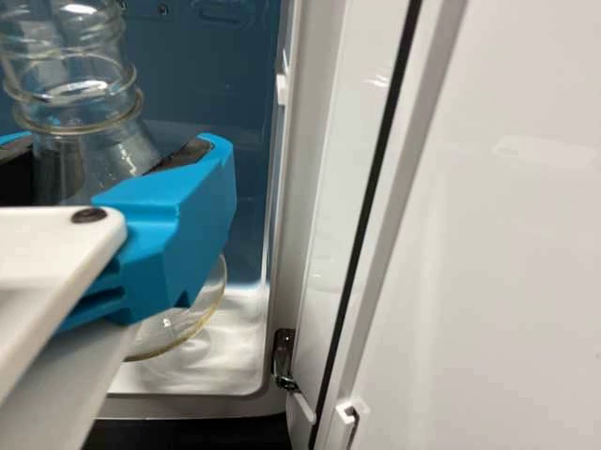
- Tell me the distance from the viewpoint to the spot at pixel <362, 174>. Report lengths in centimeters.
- 12.6 cm
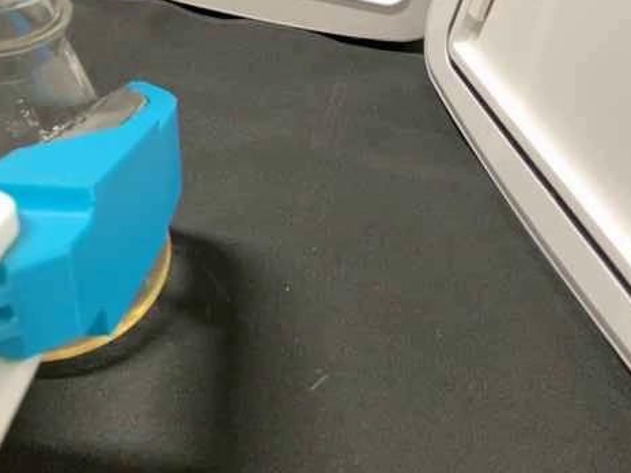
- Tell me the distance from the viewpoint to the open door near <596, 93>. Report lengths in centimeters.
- 23.2 cm
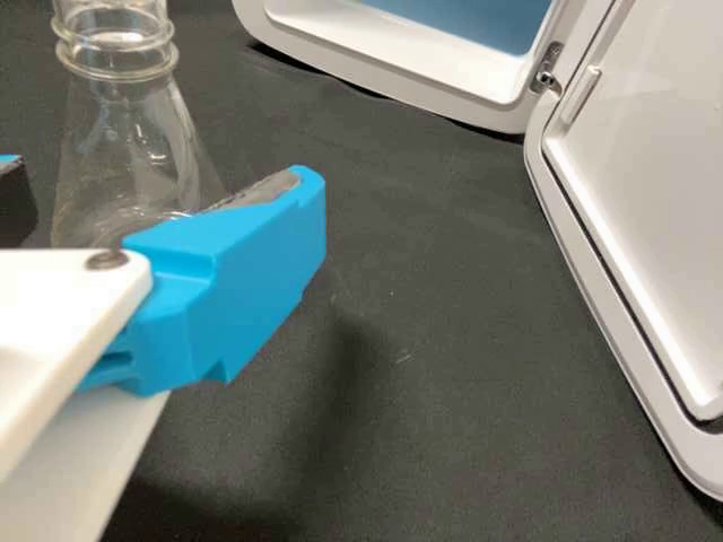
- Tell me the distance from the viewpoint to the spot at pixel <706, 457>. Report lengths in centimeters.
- 20.0 cm
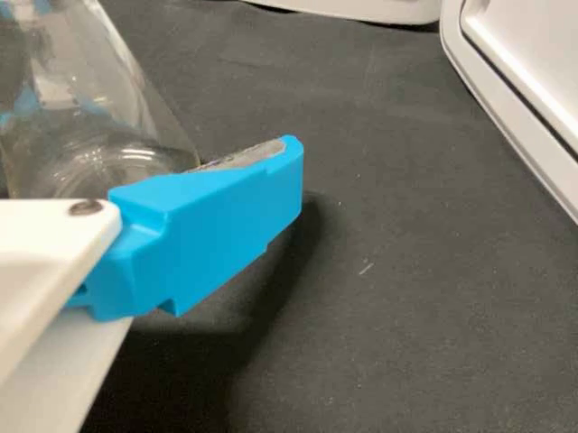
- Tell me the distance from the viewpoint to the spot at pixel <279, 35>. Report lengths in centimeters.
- 30.4 cm
